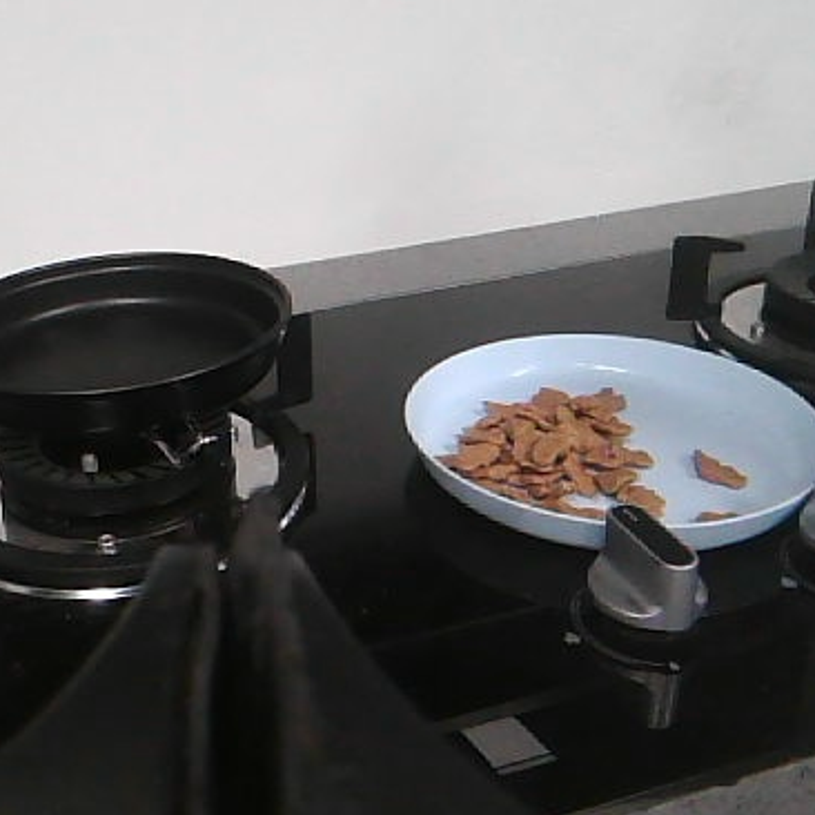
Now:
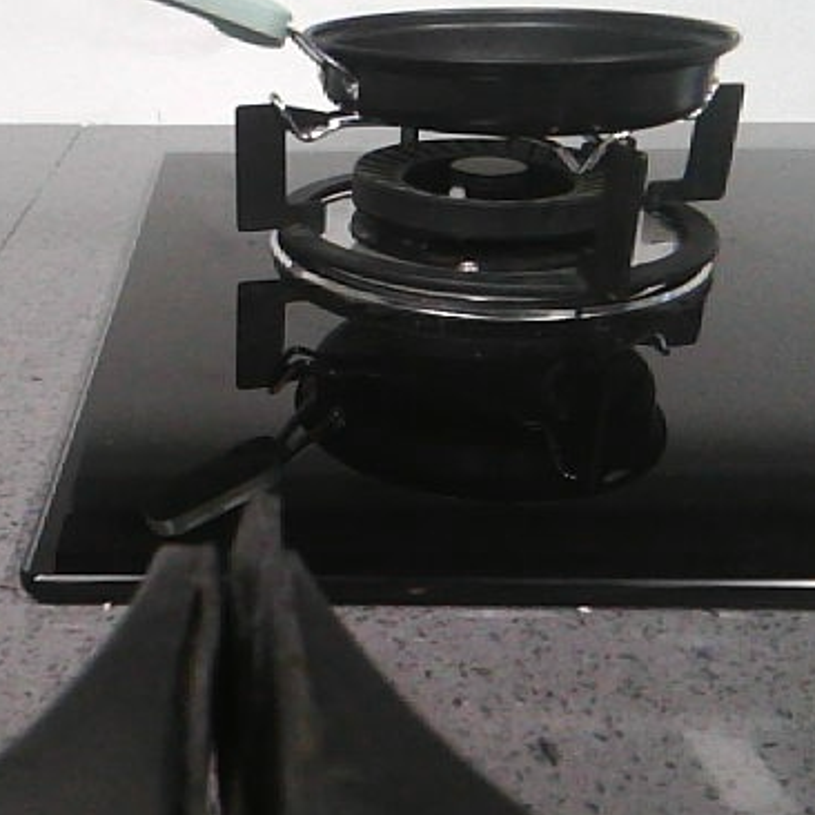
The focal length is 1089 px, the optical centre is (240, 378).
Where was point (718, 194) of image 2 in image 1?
[307, 398]
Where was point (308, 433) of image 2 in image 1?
out of view
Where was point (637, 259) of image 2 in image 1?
[250, 491]
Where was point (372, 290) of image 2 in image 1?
[27, 583]
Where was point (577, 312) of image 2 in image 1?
hidden
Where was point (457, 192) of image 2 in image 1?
[89, 461]
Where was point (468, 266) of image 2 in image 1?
[106, 539]
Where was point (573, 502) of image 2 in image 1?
hidden
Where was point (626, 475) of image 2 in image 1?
hidden
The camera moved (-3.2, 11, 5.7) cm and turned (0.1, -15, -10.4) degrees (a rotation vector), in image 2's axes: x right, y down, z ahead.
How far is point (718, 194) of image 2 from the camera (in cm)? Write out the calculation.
Same point in image 1: (307, 398)
Lens distortion: small
With the camera's turn undone = (307, 398) rotated by (-0.1, 15, 10.4) degrees = (598, 440)
Shift in y = 440 - 194 = 246 px
Pixels from centre = 440 - 378 = 62 px
Depth = (focal length × move down - pixels from centre × move ahead) / shift = (1089 × 11 - 62 × 5.7) / 246 = (11979 - 353.4) / 246 = 11625.6 / 246 = 47.3 cm
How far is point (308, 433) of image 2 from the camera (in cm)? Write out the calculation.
Same point in image 1: out of view, so can't triangulate
Depth ≈ 31.5 cm
